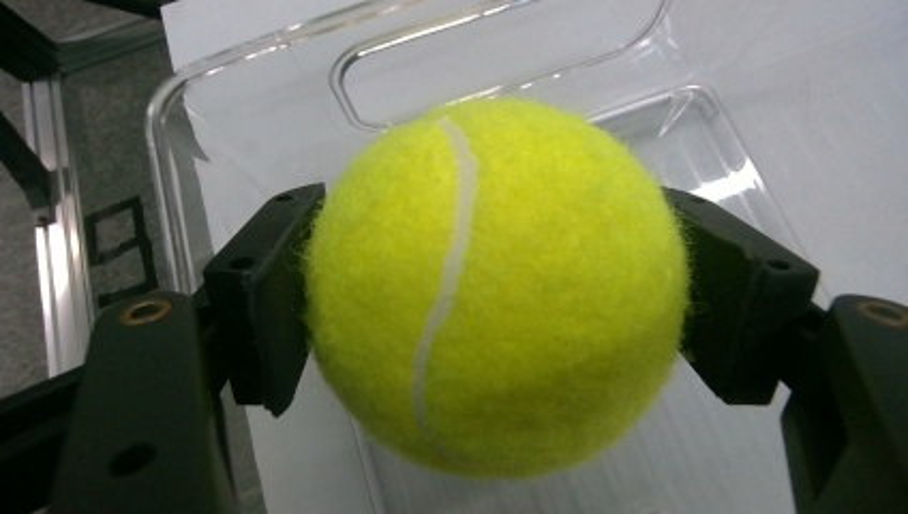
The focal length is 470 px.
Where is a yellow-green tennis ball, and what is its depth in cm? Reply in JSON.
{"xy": [495, 260], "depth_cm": 6.8}
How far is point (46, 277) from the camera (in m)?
0.896
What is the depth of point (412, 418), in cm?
7.6
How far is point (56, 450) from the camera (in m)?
0.065
